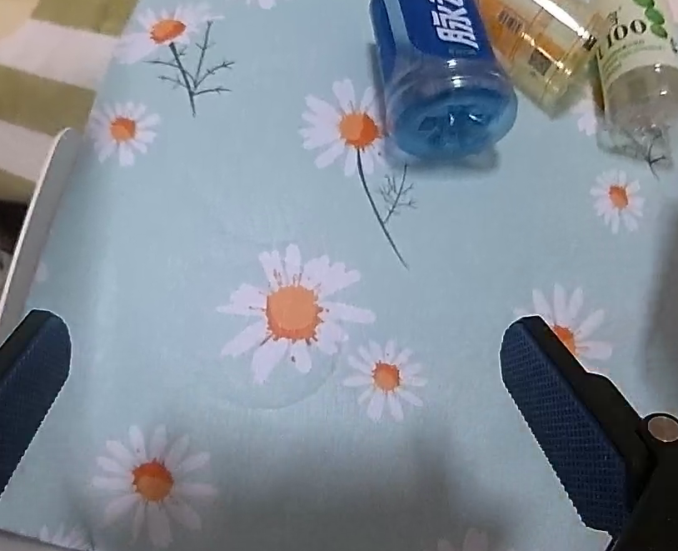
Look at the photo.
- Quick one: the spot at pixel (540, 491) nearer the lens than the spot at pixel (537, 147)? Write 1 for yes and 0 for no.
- 1
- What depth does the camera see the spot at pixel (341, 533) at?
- 20.8 cm
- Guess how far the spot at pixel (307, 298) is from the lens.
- 23.8 cm
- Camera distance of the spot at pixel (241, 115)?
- 26.1 cm
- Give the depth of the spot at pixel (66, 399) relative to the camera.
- 20.8 cm
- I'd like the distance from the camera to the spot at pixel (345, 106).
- 27.0 cm
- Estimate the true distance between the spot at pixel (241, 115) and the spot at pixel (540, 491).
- 24.8 cm
